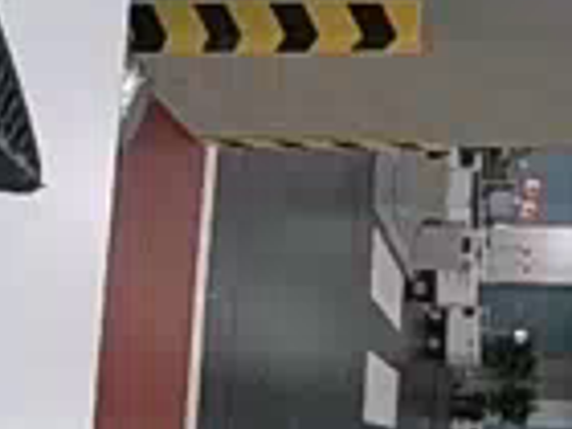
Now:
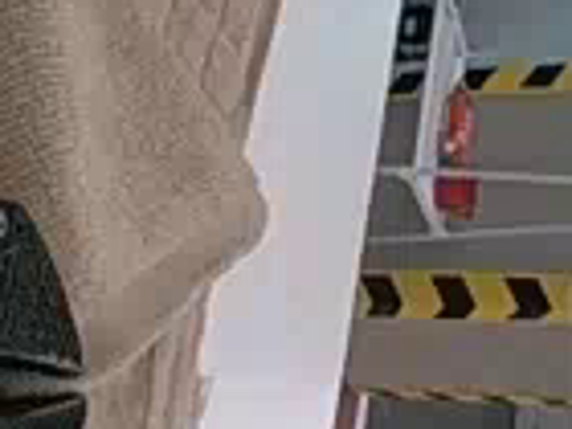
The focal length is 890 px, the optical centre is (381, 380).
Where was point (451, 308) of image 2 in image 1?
[292, 40]
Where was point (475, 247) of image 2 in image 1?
out of view
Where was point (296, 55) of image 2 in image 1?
out of view
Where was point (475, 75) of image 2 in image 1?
out of view
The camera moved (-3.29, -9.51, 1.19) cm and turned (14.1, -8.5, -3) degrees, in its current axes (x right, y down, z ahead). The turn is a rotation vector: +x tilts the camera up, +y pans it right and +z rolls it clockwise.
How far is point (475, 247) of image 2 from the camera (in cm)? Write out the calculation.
Match in image 1: out of view, so can't triangulate
Depth by eye ≈ 220.2 cm
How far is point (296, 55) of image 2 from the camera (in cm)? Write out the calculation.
Match in image 1: out of view, so can't triangulate
Depth by eye ≈ 48.6 cm
